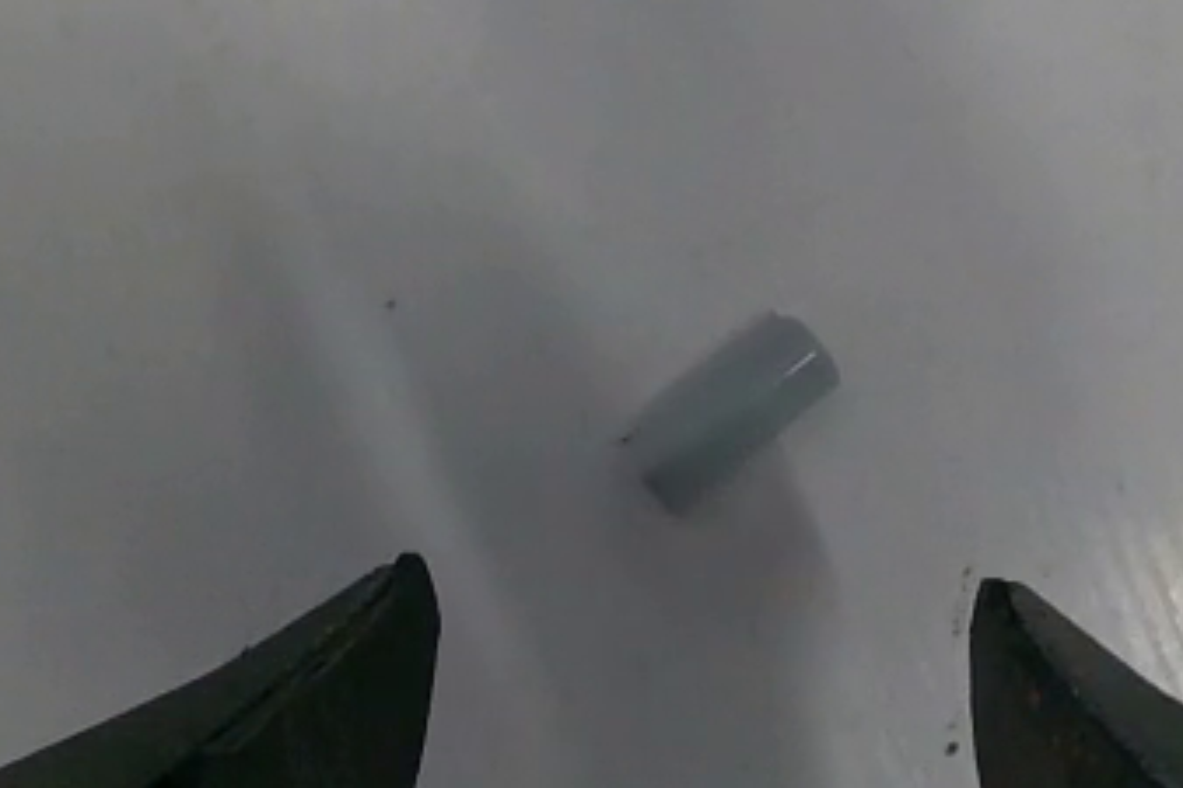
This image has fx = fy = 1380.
* **the grey pen cap at [729, 411] physical width:** 1.5 centimetres
* **true length of the grey pen cap at [729, 411]:** 3.2 centimetres
* **depth reading for the grey pen cap at [729, 411]:** 19.3 centimetres
